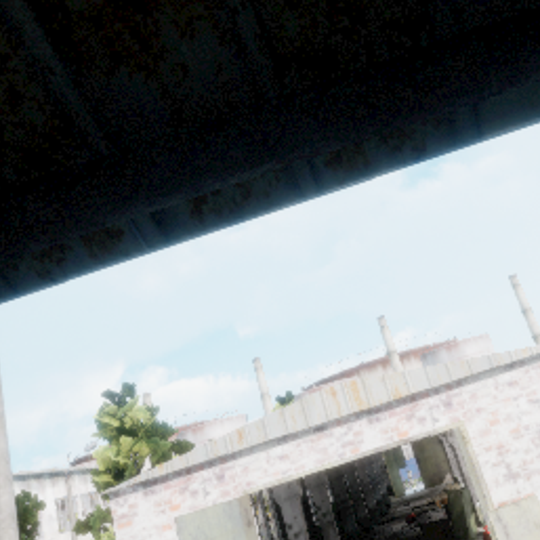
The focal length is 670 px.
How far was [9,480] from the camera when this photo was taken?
1225 centimetres

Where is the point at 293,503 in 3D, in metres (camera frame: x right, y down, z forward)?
(0.86, 7.16, 22.92)

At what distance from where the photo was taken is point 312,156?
1145 mm

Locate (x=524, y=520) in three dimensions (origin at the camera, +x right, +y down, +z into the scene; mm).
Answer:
(5578, 5243, 15257)

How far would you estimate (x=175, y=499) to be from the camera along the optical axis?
18.3m

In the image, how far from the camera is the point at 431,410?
17.3 meters

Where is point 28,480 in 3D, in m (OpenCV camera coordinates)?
(-17.71, 14.92, 54.69)

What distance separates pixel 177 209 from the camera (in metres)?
1.28

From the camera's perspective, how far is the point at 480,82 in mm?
1040

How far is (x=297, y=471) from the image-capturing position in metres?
17.7

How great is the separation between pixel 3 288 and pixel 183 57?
1.99ft

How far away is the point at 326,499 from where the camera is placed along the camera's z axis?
28.5 metres

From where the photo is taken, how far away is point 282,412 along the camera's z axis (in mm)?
17865

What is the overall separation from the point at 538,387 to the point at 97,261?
1720 centimetres

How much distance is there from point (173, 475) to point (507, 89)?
60.2ft
